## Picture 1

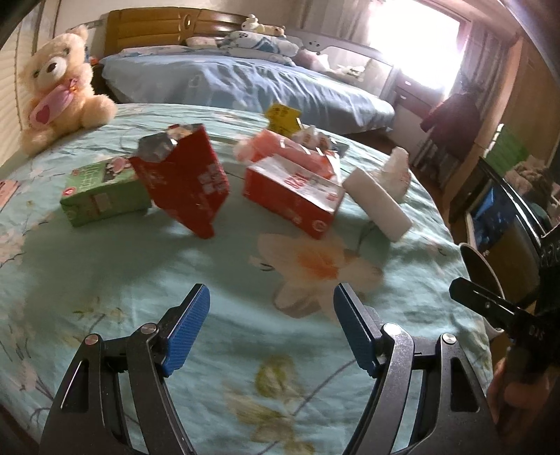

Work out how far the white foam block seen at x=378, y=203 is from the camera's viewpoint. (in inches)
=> 7.1 in
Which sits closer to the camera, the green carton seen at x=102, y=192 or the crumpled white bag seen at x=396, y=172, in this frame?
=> The green carton
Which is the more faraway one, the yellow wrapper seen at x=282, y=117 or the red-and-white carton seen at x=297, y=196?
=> The yellow wrapper
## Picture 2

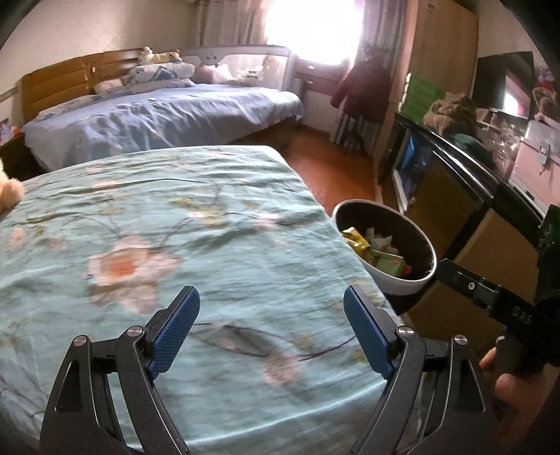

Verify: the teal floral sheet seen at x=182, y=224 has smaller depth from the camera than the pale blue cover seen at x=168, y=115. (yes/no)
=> Yes
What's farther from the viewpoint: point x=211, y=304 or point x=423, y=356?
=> Point x=211, y=304
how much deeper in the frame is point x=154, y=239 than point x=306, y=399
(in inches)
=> 3.8 in
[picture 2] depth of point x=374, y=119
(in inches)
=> 71.8 in
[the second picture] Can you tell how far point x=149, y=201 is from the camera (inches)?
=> 10.5 in
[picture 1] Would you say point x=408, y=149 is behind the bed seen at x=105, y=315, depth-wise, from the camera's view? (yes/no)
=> Yes
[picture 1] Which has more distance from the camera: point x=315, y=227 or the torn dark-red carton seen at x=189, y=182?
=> Point x=315, y=227
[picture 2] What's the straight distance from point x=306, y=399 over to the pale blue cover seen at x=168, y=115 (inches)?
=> 29.7 in
